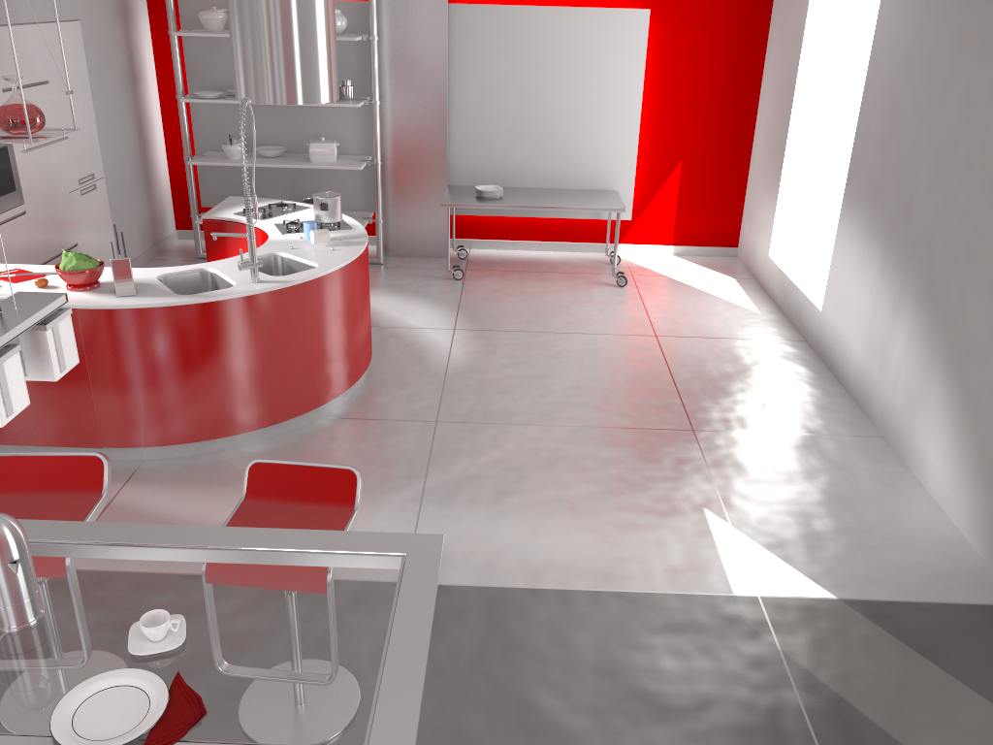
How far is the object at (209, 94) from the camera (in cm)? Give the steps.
Opposite edges: (192, 94), (225, 94)
Real span ≈ 27.9 cm
Span in the image = 225 - 192 = 33 px
Focal length ≈ 860 px
Depth = focal length · real span / span in the image = 860 · 27.9 / 33 = 727.1 cm
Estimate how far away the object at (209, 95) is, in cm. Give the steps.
Opposite edges: (192, 94), (226, 94)
Real span ≈ 28.8 cm
Span in the image = 226 - 192 = 34 px
Depth = focal length · real span / span in the image = 860 · 28.8 / 34 = 728.5 cm
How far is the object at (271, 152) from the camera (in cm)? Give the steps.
Opposite edges: (256, 150), (286, 150)
Real span ≈ 26.5 cm
Span in the image = 286 - 256 = 30 px
Depth = focal length · real span / span in the image = 860 · 26.5 / 30 = 759.7 cm
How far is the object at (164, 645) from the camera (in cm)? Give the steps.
Opposite edges: (127, 642), (186, 630)
Real span ≈ 13.1 cm
Span in the image = √((186 - 127)² + (642 - 630)²) = 60 px
Depth = focal length · real span / span in the image = 860 · 13.1 / 60 = 187.8 cm
